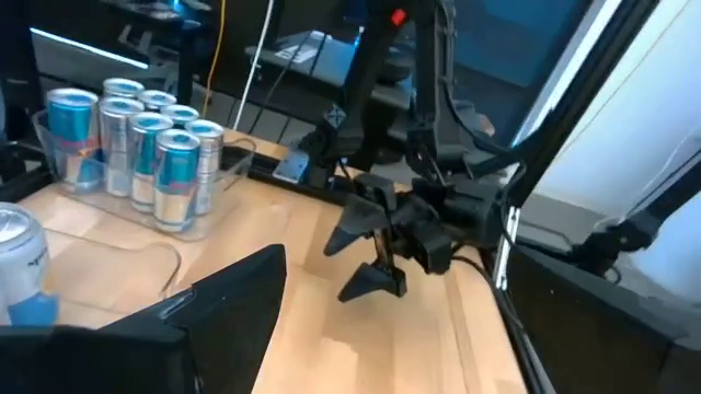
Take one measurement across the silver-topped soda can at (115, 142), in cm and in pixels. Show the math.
Actual size ≈ 14.1 cm
Edge pixels: (107, 192), (123, 98)
Size in the image = √((123 − 107)² + (192 − 98)²) = 95 px
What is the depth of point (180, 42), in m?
1.918
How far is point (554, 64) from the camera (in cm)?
304.0
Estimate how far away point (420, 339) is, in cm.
48.6
